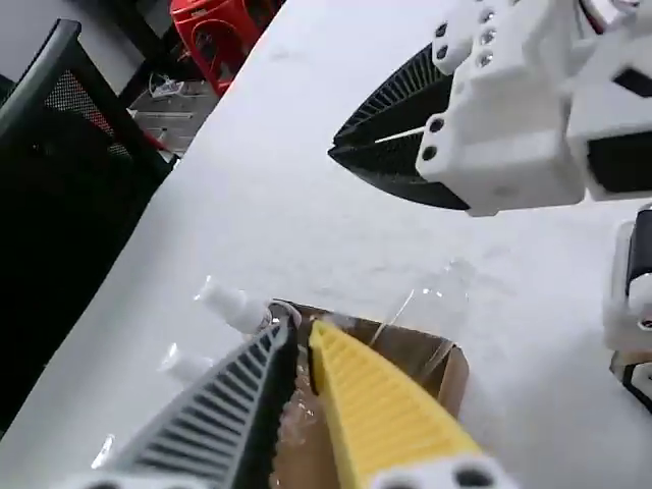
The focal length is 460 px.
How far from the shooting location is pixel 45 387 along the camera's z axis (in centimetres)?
46.6

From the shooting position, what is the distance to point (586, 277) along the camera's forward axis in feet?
1.10

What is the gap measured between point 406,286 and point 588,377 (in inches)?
5.59

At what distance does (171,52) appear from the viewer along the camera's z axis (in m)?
2.07

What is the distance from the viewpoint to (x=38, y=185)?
0.52 m

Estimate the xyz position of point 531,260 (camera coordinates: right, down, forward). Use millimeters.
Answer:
(158, 12, 357)

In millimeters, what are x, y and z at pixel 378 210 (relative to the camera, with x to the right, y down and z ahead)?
(49, -33, 436)

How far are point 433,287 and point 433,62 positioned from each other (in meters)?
0.23

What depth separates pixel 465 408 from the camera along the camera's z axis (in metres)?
0.32

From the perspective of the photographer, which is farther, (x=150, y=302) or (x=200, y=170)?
(x=200, y=170)

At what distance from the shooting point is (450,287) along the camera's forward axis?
1.210ft

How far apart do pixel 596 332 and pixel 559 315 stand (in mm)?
25

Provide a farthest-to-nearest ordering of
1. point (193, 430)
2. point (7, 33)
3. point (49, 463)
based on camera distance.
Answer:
1. point (7, 33)
2. point (49, 463)
3. point (193, 430)

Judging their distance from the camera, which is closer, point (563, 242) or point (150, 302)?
point (563, 242)

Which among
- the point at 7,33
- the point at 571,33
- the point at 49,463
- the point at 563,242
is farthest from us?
the point at 7,33

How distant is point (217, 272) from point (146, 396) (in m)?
0.13

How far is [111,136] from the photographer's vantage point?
0.58 meters

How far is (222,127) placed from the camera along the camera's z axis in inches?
23.70

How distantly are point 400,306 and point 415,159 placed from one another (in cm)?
22.0

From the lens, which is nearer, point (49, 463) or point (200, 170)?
point (49, 463)

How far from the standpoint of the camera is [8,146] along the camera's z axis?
46.4 cm

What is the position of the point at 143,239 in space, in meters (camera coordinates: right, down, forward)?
(-0.215, -0.006, 0.539)

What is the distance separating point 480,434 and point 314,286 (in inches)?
7.12
